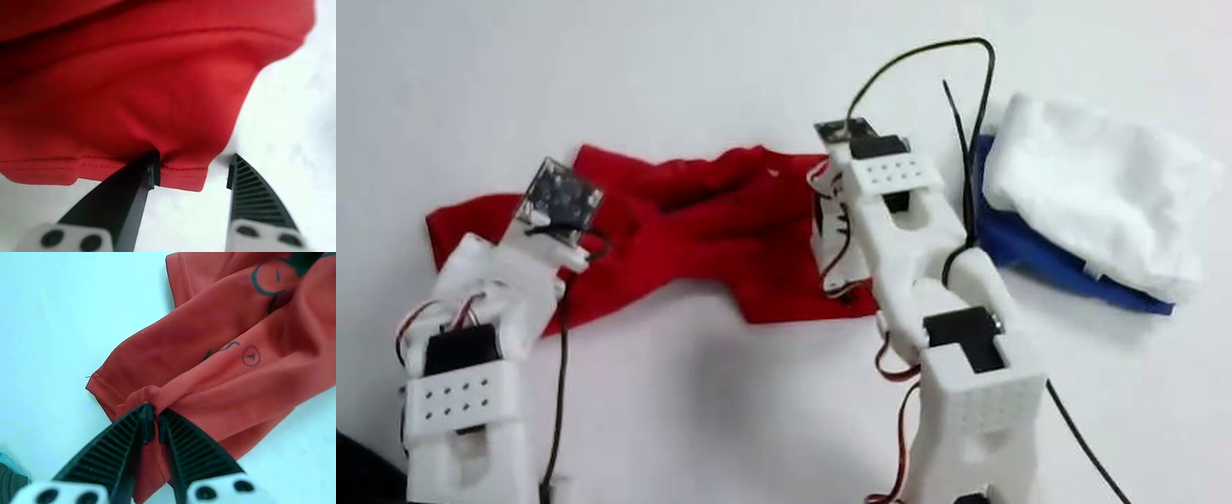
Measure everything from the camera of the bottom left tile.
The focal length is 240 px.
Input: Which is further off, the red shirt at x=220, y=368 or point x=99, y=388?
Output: Point x=99, y=388.
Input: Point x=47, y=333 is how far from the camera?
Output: 28.1 centimeters.
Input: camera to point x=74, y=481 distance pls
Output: 7.8 centimeters.
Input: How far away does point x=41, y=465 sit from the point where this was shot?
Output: 25.5 centimeters.
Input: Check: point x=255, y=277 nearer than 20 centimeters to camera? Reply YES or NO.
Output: YES.
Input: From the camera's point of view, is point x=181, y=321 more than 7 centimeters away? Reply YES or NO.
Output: YES.
